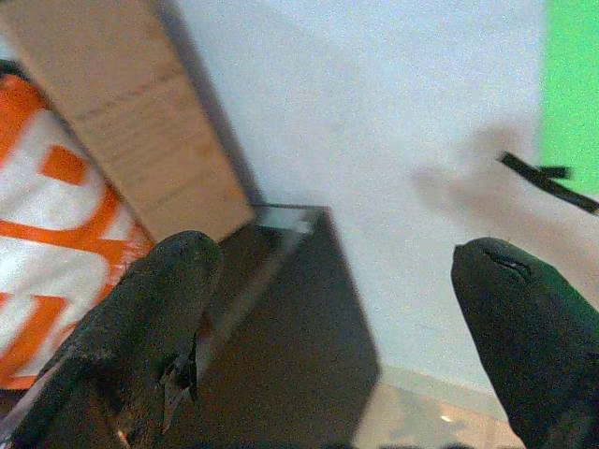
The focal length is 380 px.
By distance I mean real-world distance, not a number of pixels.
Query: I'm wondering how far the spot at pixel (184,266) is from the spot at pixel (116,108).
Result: Roughly 48.8 cm.
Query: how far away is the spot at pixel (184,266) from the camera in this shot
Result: Roughly 8.3 cm.
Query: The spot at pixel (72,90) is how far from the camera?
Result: Roughly 45.8 cm.
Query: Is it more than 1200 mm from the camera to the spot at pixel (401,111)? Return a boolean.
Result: False
